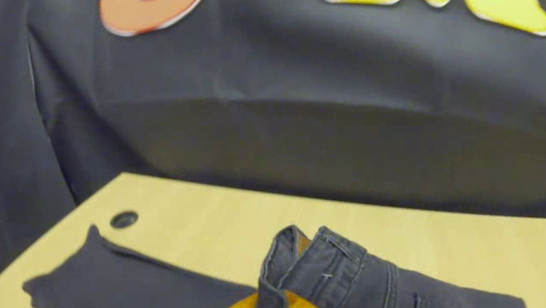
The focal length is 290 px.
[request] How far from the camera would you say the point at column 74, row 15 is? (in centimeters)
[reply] 37.3 centimeters.
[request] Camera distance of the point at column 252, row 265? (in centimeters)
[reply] 32.3 centimeters.
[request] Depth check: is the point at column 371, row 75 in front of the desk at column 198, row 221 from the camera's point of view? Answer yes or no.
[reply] Yes.
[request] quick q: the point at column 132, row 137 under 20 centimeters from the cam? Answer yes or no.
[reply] No.
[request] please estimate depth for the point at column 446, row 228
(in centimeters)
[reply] 36.7 centimeters.
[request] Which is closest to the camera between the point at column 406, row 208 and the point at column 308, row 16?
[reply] The point at column 308, row 16.
